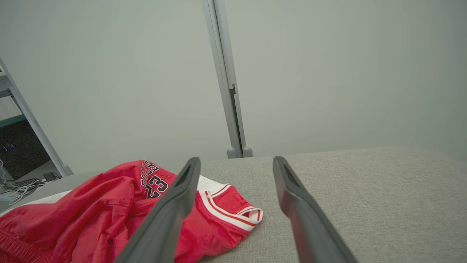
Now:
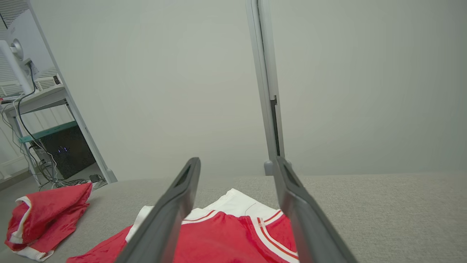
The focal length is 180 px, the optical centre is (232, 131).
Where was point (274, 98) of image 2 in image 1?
[233, 87]
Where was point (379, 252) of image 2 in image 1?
hidden
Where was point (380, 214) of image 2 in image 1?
[308, 181]
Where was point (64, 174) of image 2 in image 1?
[13, 174]
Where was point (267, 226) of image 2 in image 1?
[214, 198]
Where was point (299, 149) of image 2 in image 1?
[257, 135]
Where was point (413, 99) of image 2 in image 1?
[350, 88]
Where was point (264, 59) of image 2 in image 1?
[222, 49]
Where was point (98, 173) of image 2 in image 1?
[53, 170]
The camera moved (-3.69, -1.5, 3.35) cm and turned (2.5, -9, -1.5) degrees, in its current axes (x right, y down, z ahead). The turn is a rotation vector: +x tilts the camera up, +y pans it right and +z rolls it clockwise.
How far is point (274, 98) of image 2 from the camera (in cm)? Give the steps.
In image 1: (233, 87)
Lens distortion: small
With the camera's turn undone = (233, 87) rotated by (-2.5, 9, 1.5) degrees = (262, 95)
Shift in x = 262 - 274 = -12 px
Pixels from centre = 262 - 232 = 30 px
Depth = (focal length * move right - pixels from centre * move ahead) / shift = (180 * (-3.69) - 30 * 3.35) / (-12) = (-664.2 - 100.5) / (-12) = -764.7 / (-12) = 63.7 cm
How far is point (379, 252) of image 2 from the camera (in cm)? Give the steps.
In image 1: hidden, so can't triangulate
Depth by eye ≈ 20.0 cm
